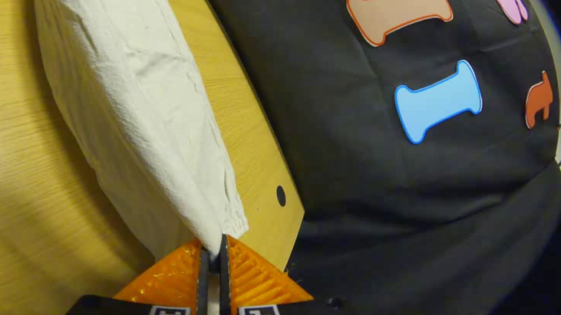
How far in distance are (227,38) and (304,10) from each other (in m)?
0.23

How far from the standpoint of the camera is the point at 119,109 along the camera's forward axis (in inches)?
4.07

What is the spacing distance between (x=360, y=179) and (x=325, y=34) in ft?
1.51

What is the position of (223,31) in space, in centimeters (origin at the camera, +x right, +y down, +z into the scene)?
(-13.5, -38.5, 57.8)

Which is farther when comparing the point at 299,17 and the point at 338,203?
the point at 338,203

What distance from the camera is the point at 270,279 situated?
0.10 meters

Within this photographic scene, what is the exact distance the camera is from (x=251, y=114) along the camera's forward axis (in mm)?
580

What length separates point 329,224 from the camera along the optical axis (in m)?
0.81

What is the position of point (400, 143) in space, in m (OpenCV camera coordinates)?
(0.347, -0.034, 0.647)

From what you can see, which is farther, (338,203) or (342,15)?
(338,203)

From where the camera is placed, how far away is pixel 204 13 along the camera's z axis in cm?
49.9

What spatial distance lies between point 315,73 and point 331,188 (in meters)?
0.38

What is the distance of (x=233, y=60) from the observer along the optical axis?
22.90 inches

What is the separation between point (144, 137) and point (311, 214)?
76.6 centimetres

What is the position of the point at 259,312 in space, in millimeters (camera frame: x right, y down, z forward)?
(-2, 60, 69)

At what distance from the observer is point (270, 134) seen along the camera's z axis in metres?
0.67

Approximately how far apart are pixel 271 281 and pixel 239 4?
70.2 centimetres

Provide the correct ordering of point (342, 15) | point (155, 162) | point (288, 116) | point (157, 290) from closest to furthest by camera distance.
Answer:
point (157, 290)
point (155, 162)
point (342, 15)
point (288, 116)

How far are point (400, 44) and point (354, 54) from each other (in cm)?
13.6

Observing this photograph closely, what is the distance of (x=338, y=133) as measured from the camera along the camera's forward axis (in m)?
0.66

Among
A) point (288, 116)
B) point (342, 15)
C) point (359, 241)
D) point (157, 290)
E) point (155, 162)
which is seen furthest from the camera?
point (359, 241)

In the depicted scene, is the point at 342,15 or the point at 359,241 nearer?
the point at 342,15

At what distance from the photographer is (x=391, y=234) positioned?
0.81m
